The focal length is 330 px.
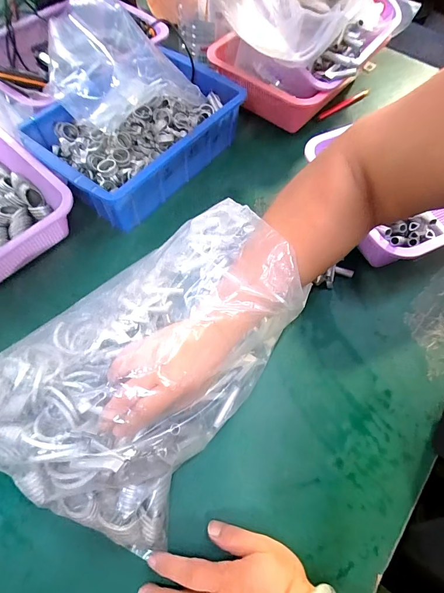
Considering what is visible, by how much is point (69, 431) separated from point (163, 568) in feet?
0.482

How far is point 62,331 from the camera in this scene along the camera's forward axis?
1.237 ft

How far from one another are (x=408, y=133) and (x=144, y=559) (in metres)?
0.413

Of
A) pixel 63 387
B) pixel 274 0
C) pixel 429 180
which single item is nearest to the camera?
pixel 429 180

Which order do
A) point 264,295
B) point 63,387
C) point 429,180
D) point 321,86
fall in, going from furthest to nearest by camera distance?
point 321,86
point 63,387
point 264,295
point 429,180

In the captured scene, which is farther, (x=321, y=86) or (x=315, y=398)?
(x=321, y=86)

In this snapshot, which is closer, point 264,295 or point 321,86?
point 264,295

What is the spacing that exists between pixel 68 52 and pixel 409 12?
56.7cm

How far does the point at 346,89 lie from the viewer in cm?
62.9

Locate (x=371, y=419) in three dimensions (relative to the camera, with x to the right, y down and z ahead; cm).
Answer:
(16.9, 13.9, 37.5)

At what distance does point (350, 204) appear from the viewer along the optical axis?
0.277 metres

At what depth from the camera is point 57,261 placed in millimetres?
458

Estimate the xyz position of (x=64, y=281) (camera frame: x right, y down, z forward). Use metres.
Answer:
(-0.211, -0.020, 0.443)

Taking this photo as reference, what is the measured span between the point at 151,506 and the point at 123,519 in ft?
0.086

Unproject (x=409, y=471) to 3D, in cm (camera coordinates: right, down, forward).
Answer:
(20.0, 18.6, 35.2)

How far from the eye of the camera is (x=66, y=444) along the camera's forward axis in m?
0.308

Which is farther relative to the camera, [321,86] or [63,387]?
[321,86]

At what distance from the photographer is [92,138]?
46.1cm

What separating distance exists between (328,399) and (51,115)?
0.534m

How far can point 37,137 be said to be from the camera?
47.6cm

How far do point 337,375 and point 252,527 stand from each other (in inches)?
7.27

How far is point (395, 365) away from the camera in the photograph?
1.323 feet

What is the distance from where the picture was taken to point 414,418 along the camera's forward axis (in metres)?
0.375
